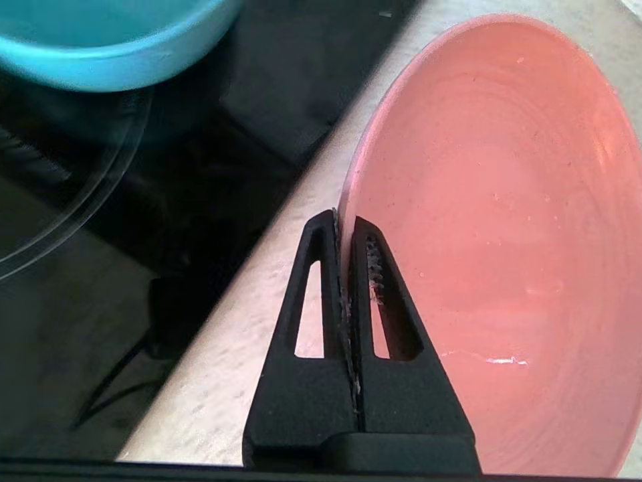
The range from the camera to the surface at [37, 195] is 6 in.
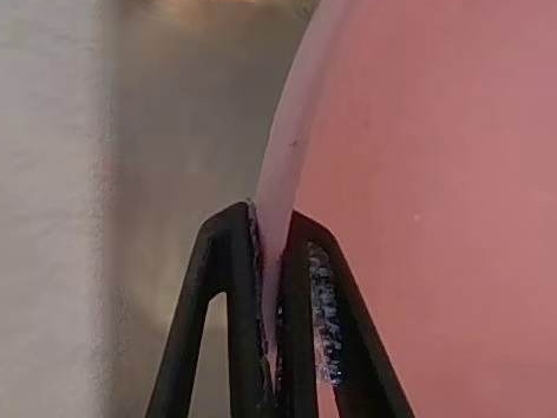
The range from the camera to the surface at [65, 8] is 13 in.
